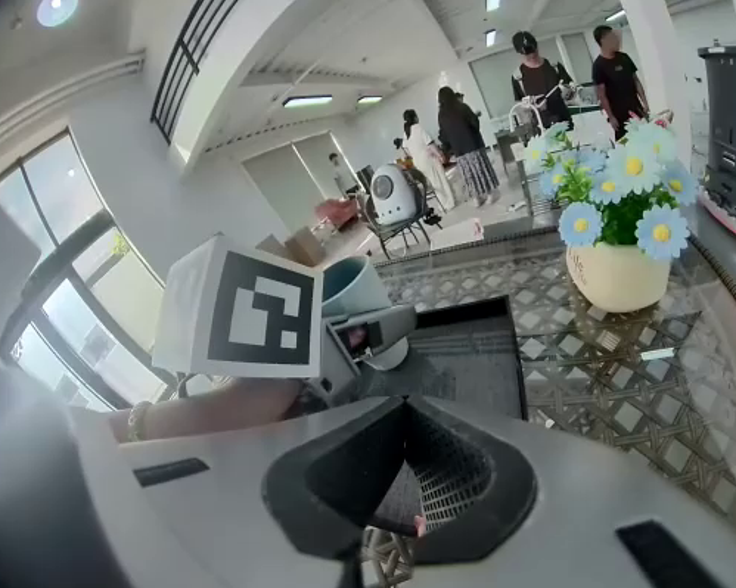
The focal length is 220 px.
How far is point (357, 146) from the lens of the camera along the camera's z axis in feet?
16.837

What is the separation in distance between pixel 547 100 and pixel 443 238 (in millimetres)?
1362

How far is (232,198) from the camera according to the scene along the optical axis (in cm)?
343.8

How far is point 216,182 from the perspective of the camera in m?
3.219

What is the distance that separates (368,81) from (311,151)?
1.992 metres

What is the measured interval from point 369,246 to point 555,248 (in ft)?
10.112

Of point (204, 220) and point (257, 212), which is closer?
point (204, 220)

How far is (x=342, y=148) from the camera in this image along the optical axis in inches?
203.64

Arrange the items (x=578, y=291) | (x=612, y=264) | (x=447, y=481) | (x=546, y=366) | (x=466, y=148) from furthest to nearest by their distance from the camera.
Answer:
(x=466, y=148) > (x=578, y=291) > (x=546, y=366) > (x=612, y=264) > (x=447, y=481)

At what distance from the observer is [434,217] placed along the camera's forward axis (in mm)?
1565

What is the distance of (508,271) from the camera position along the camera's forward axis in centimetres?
28.9

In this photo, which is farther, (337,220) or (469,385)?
(337,220)

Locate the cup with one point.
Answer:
[347, 285]

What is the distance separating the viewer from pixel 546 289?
9.03 inches

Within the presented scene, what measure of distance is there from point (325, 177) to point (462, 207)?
3.652 meters

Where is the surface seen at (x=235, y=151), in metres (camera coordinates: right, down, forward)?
(-2.491, -2.536, 3.428)

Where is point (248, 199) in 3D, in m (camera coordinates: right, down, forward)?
(-2.163, -1.643, 3.655)

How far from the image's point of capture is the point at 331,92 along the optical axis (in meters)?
3.367
